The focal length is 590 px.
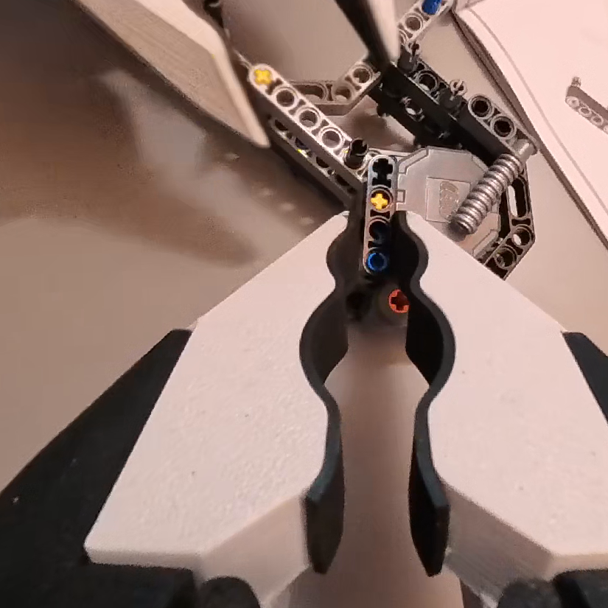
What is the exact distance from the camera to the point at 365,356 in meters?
0.181

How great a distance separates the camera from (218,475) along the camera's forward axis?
0.245ft

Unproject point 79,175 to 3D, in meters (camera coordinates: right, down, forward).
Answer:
(-0.070, -0.042, 0.198)

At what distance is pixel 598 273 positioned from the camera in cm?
18.2

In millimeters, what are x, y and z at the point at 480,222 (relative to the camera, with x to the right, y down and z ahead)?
(47, -22, 151)

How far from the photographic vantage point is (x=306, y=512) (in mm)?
75

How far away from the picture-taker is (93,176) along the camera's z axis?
0.650 ft

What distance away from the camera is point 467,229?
0.491 feet

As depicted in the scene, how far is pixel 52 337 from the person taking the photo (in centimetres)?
18.9

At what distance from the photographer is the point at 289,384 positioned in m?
0.086

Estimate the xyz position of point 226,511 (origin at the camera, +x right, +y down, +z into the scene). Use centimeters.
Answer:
(-0.8, 2.3, 7.1)

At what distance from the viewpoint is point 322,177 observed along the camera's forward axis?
171 millimetres
